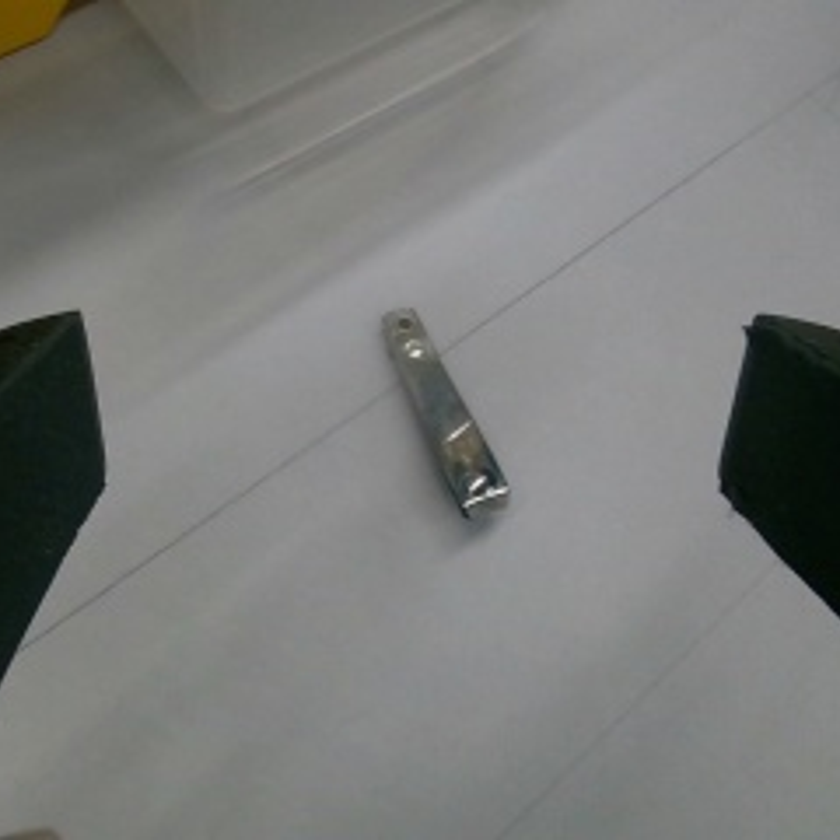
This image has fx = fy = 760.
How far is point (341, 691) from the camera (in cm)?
16.5
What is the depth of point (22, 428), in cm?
8.2
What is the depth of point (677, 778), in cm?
16.5
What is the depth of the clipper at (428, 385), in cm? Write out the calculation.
Real size ≈ 5.7 cm
Edges: (392, 312), (492, 512)
Apparent size = √((492 - 392)² + (512 - 312)²) = 224 px
Distance from the camera = focal length · real size / apparent size = 760 · 5.7 / 224 = 19.3 cm
